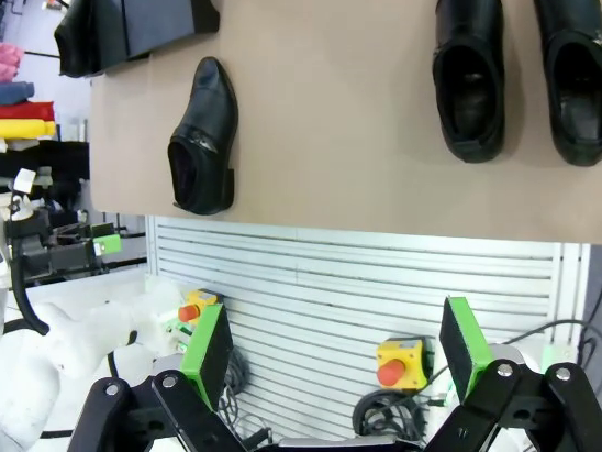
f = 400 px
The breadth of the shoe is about 10.3 centimetres.
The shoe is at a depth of 61.0 centimetres.
